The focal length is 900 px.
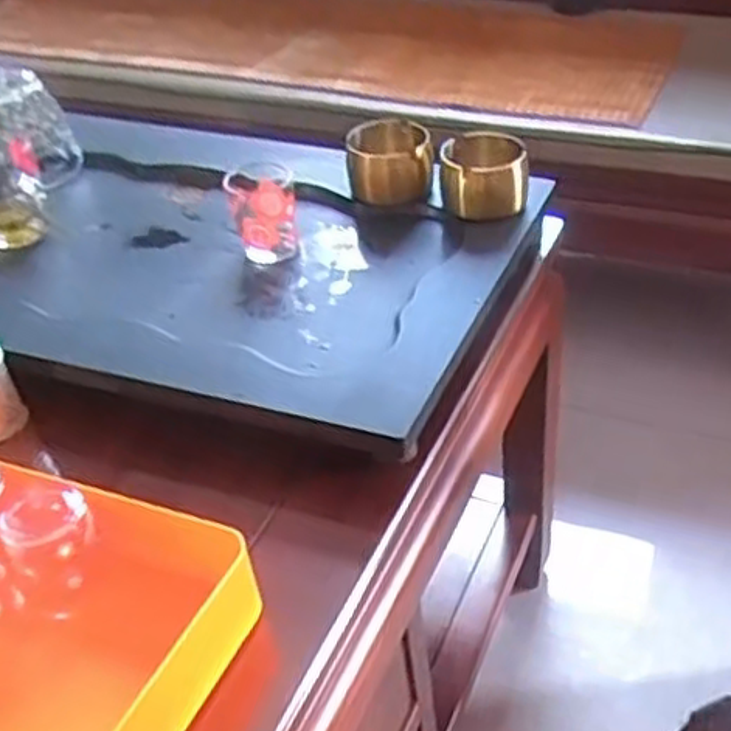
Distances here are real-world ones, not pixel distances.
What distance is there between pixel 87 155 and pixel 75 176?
2.6 cm

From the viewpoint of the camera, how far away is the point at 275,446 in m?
0.649

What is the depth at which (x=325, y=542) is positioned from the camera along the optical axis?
0.675 meters

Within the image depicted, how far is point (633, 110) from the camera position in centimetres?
133.5

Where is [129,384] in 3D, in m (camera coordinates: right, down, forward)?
(-0.167, 0.014, 0.674)

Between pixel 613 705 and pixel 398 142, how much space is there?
0.695m

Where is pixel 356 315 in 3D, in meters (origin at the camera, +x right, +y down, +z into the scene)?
(-0.006, -0.038, 0.714)

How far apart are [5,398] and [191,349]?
0.146 meters

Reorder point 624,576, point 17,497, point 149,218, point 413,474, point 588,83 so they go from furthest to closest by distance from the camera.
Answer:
point 624,576 > point 588,83 > point 149,218 > point 413,474 > point 17,497

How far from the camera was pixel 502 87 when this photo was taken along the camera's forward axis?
1.391 meters

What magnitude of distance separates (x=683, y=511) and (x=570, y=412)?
25.4cm

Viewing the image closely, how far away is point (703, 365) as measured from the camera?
4.700ft

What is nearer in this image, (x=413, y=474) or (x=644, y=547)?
(x=413, y=474)

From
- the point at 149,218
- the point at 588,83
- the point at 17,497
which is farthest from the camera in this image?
the point at 588,83

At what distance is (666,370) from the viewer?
4.708 ft

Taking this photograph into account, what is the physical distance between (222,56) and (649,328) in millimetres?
846

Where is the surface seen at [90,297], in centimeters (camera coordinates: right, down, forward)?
(-21.9, -5.4, 76.5)

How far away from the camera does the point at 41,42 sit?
5.524ft

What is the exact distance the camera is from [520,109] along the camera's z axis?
1373 millimetres

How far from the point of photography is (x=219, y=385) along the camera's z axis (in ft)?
2.135

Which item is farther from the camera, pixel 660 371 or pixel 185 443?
pixel 660 371

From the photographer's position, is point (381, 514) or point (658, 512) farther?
point (658, 512)

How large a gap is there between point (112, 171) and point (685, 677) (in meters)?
0.865
